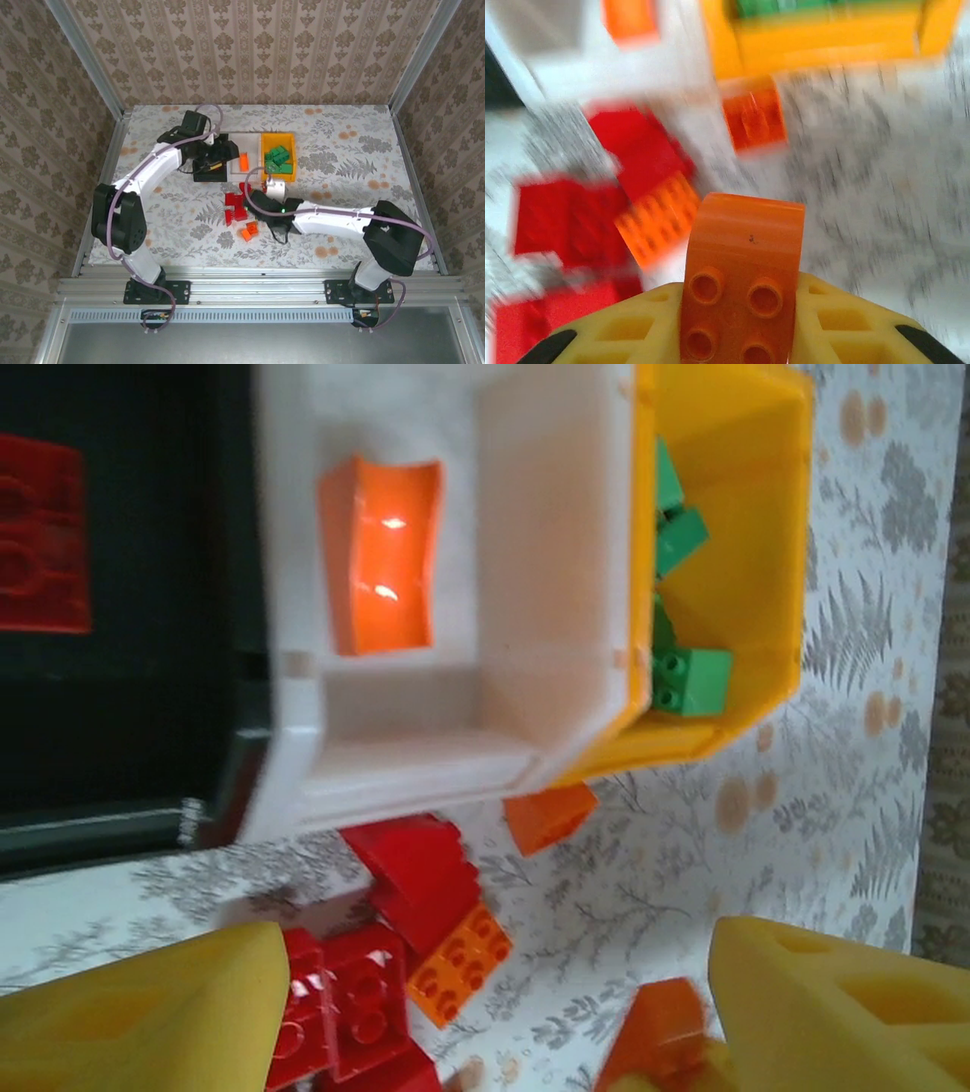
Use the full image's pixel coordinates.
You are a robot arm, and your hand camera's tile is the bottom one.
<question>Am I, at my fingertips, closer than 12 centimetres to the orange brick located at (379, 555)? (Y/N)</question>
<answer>N</answer>
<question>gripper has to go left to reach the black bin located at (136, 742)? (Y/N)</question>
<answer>Y</answer>
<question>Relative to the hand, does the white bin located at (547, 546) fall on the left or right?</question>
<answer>right</answer>
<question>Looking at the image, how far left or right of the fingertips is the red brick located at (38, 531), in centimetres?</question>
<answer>11.9 centimetres to the left</answer>
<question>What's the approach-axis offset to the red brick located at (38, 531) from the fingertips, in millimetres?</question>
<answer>~89 millimetres</answer>
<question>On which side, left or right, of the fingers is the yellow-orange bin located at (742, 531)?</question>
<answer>right</answer>
